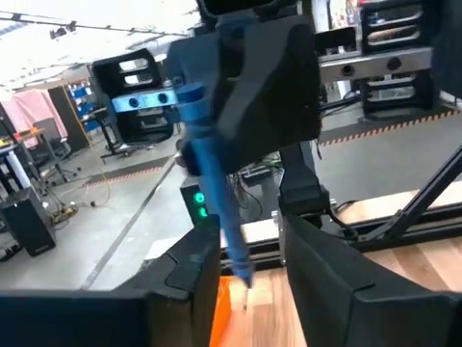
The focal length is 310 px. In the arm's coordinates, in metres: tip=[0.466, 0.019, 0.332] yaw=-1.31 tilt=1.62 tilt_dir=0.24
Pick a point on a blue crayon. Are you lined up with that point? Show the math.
Blue crayon: pixel (211, 178)
Where the gripper would land if lowered vertically: (256, 230)
Gap right in the image ≈ -0.010 m
Gap up in the image ≈ -0.002 m
Image right, in the arm's axes = (cos(yaw), sin(yaw)) = (cos(-1.31), sin(-1.31)) = (0.258, -0.966)
Image up, in the arm's axes = (-sin(yaw), cos(yaw)) = (0.966, 0.258)
Move = gap right × image right + gap up × image up = -0.010 × (0.258, -0.966) + (-0.002) × (0.966, 0.258) = (-0.005, 0.009) m
Target = tip + move = (0.466, 0.019) + (-0.005, 0.009) = (0.461, 0.028) m
Length of the move = √((-0.005)² + 0.009²) = 0.010 m
Lined up (within 0.02 m)? 0.010 < 0.02, so yes
